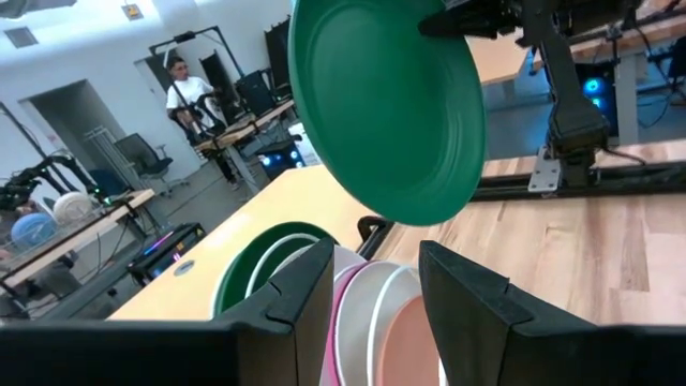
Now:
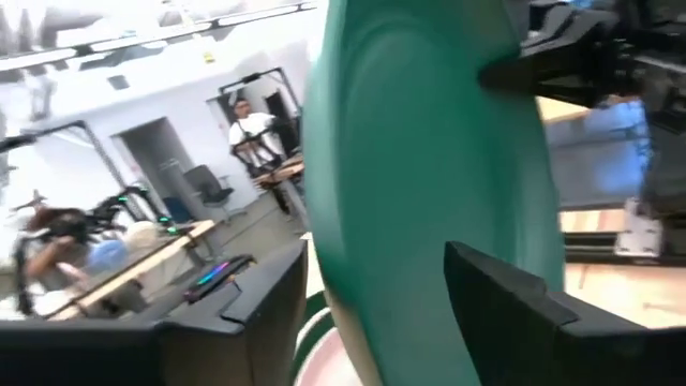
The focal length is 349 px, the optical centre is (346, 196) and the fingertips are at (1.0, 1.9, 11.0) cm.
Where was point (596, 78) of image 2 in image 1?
[492, 19]
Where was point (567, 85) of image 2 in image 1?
[476, 25]
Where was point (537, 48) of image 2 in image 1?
[454, 3]
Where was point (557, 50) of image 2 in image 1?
[466, 4]
